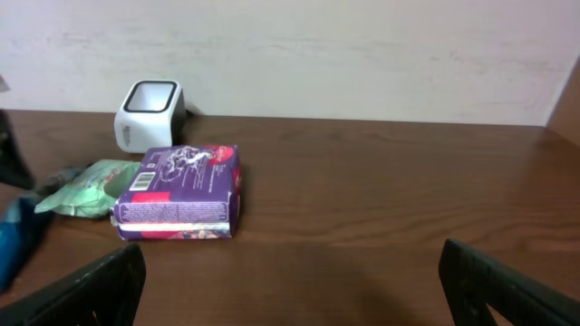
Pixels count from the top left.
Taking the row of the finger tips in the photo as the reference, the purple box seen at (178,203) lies above it.
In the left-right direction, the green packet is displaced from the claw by 0.218 meters left.
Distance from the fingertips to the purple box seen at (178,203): 0.222 meters.
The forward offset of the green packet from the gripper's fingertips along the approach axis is 0.199 meters.
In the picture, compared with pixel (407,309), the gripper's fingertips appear higher.
